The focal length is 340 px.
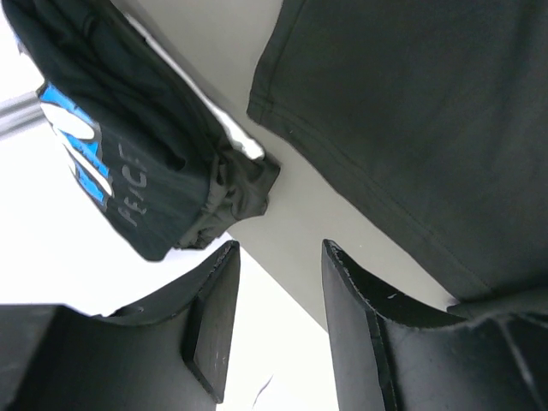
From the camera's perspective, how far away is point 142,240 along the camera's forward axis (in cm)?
38.4

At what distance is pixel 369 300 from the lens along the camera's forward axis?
0.082 meters

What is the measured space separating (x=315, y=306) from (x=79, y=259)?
28.5cm

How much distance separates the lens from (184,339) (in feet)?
0.227

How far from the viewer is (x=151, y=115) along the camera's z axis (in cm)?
23.1

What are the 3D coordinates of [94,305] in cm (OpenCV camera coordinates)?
(-21.3, 11.5, 38.4)

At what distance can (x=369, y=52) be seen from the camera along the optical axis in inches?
6.82

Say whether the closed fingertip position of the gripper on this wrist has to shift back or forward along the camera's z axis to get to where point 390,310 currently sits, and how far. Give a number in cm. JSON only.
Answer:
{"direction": "back", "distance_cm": 7.6}

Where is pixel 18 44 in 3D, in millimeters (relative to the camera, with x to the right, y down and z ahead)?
(-188, -117, 240)

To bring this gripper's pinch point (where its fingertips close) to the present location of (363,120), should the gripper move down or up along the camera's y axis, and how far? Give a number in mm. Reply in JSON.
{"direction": "up", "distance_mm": 70}

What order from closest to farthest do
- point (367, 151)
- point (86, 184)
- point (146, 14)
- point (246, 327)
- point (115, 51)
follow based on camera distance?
point (367, 151) → point (115, 51) → point (146, 14) → point (86, 184) → point (246, 327)

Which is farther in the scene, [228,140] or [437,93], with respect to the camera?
[228,140]

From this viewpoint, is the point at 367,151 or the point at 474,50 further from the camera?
the point at 367,151

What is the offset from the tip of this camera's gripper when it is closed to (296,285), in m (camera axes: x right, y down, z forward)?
(0.020, 0.070, 0.225)

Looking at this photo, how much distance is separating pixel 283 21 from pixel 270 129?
2.85 inches

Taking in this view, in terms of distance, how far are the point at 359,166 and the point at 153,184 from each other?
0.187m

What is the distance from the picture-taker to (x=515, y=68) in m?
0.139

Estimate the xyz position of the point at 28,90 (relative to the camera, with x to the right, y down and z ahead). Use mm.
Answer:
(-321, -149, 425)

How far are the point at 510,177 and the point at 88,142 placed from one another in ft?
1.041

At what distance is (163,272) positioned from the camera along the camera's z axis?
0.427 meters

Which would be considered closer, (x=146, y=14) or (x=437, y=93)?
(x=437, y=93)

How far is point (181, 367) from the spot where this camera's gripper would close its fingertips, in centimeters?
8.6

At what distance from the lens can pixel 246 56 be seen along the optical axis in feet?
0.747

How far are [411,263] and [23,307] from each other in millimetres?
246

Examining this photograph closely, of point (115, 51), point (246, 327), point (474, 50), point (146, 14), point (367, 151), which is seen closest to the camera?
point (474, 50)

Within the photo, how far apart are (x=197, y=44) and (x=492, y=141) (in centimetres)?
20.8

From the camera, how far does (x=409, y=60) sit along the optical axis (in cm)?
16.3
